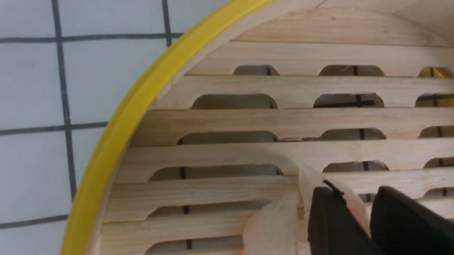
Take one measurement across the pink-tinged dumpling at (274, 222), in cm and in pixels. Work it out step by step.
Real size ~ 2.2 cm
Edges: (246, 221), (297, 224)
Size in the image = sqrt((297 - 246)**2 + (224 - 221)**2) = 51 px
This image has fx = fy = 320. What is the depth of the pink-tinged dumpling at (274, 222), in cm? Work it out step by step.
Distance = focal length * real size / size in the image = 320 * 2.2 / 51 = 13.8 cm
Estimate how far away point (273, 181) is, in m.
0.138
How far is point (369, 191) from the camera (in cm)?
13.6
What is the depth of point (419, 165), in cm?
14.3
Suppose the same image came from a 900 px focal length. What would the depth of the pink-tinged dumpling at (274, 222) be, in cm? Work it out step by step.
Distance = focal length * real size / size in the image = 900 * 2.2 / 51 = 38.8 cm
